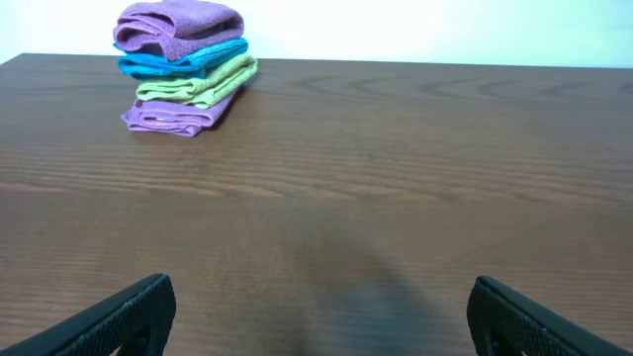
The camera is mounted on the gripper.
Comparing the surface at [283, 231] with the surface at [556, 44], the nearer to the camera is the surface at [283, 231].
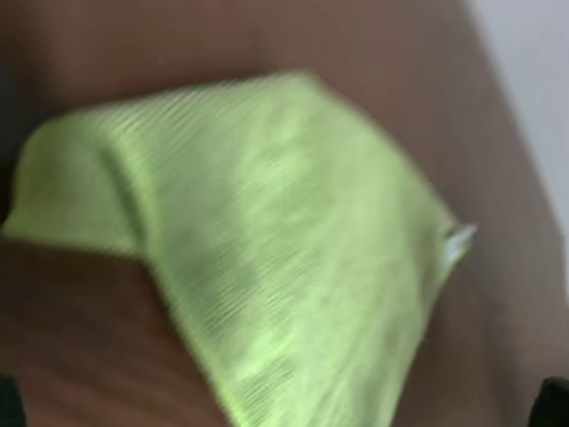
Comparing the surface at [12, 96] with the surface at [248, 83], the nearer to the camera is the surface at [12, 96].
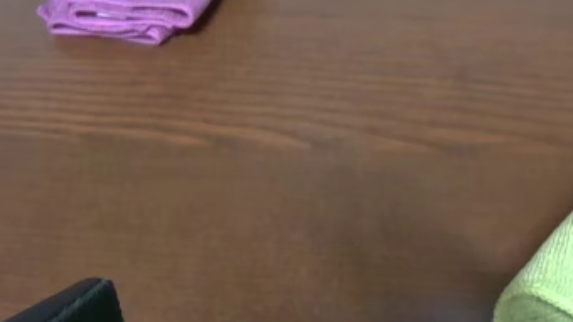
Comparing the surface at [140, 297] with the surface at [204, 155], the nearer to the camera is the surface at [140, 297].
